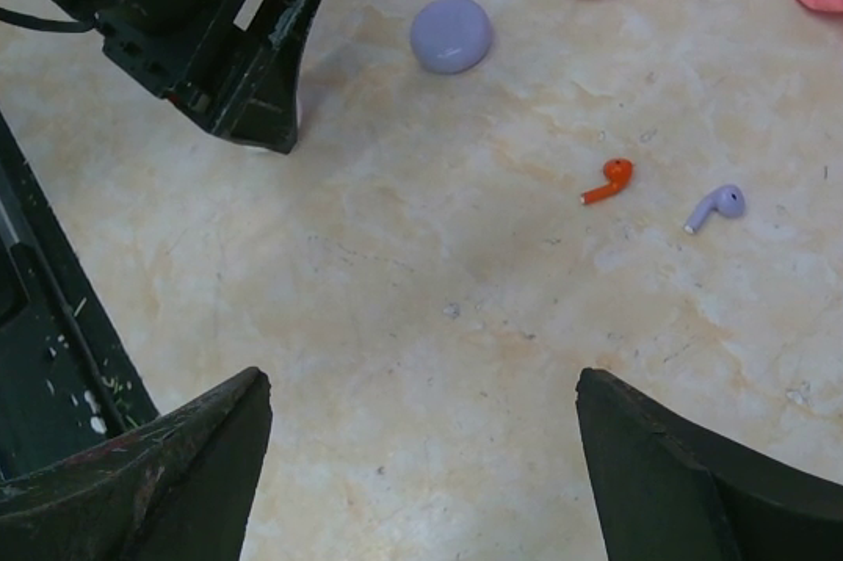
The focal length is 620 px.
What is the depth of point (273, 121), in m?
0.34
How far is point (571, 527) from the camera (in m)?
0.28
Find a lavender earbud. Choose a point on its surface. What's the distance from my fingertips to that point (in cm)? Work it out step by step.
Where the fingertips would meet: pixel (427, 380), depth ~ 14.9 cm
Lavender earbud: pixel (727, 198), depth ~ 30.9 cm
Ahead = object depth - fingertip depth = 30.9 - 14.9 = 16.0 cm
Right of the fingertips ~ 14.8 cm
Down from the fingertips ~ -7.0 cm
Straight-line distance = sqrt(ahead**2 + right**2 + down**2) = sqrt(16.0**2 + 14.8**2 + (-7.0)**2) = 22.9 cm
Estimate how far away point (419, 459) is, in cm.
30.7
